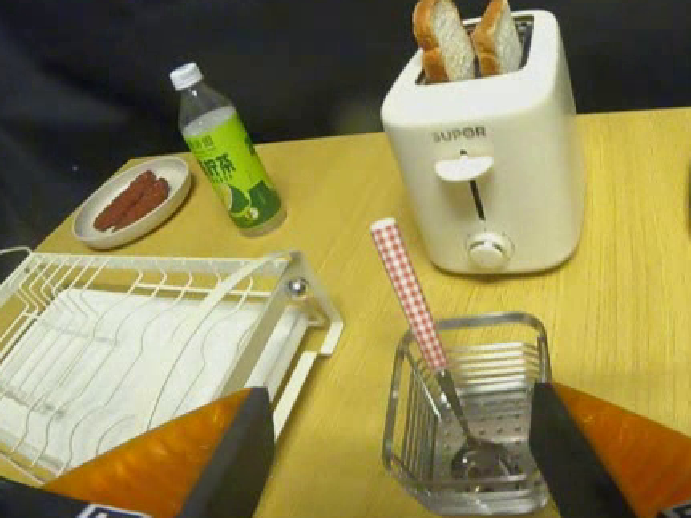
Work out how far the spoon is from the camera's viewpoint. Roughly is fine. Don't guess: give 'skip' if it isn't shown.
From the viewpoint of this photo, the spoon is 256 millimeters away.
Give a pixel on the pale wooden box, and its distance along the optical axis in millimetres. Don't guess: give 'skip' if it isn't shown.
skip
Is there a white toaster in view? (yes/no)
yes
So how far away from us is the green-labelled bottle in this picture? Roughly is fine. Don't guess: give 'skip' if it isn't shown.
From the lens, the green-labelled bottle is about 506 millimeters away.
